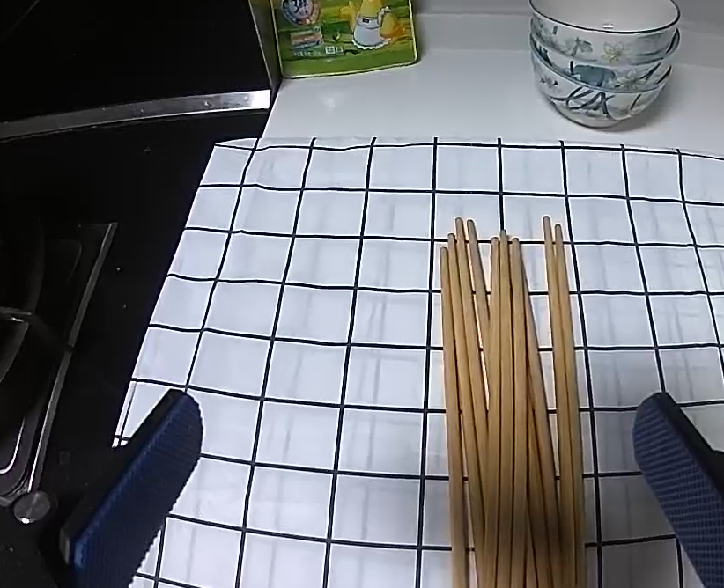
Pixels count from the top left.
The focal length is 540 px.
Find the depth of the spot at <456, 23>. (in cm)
44.1 cm.

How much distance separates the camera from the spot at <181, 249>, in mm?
361 mm.

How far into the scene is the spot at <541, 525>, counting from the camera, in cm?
25.0 cm.

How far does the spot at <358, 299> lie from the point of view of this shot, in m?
0.335 m.

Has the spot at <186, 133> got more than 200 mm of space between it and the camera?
Yes.

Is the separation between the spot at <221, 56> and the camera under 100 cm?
Yes.

